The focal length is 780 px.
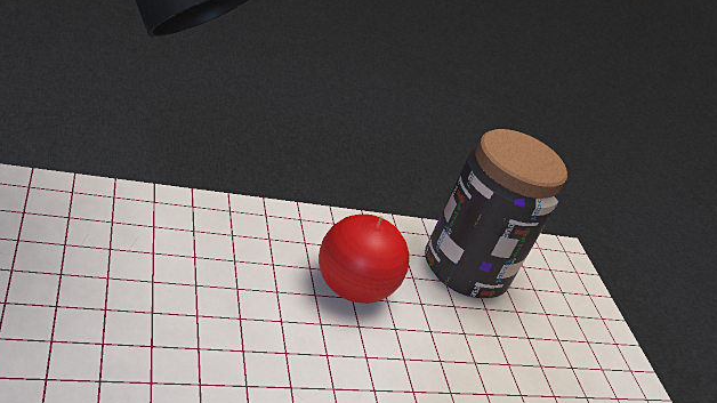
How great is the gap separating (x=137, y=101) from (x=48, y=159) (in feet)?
1.12

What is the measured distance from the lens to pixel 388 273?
0.56 m

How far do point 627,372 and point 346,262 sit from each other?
25.9cm

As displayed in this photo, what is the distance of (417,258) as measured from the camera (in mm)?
663

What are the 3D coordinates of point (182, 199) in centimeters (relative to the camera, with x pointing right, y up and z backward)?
(-13.9, 0.2, -63.2)

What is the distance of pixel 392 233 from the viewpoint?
57.5cm

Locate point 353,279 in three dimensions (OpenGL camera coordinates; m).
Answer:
(-0.003, -0.056, -0.561)

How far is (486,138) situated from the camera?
603mm

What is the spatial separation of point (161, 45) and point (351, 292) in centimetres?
187.8

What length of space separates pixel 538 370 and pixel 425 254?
0.14m

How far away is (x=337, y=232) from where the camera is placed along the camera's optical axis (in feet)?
1.88

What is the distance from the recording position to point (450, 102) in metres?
2.58

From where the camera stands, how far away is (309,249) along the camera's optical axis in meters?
0.63

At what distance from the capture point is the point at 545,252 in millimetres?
730
